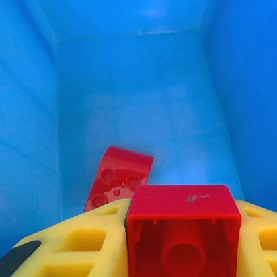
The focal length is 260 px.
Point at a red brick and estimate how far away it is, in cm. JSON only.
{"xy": [183, 221], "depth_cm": 7.0}
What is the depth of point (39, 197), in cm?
14.0
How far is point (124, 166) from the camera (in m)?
0.17
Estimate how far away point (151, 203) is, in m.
0.07
